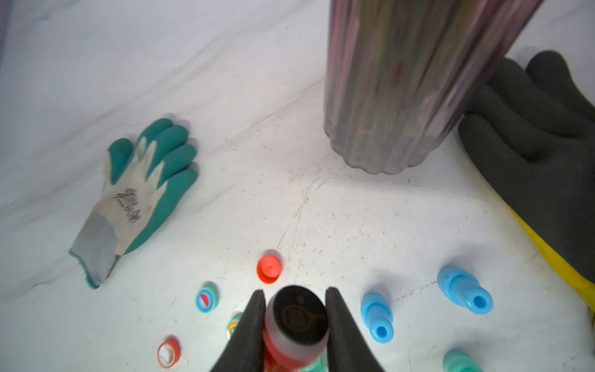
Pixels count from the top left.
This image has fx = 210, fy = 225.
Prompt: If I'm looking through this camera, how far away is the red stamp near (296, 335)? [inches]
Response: The camera is 2.8 inches from the red stamp near (296, 335).

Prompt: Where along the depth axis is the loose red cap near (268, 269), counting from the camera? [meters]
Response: I'd estimate 0.224 meters.

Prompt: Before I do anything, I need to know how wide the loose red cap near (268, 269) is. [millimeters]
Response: Maybe 27 millimeters.

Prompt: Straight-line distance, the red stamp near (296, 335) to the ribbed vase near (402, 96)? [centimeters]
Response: approx 9.8 centimeters

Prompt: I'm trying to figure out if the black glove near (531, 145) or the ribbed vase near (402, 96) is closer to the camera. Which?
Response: I'd say the ribbed vase.

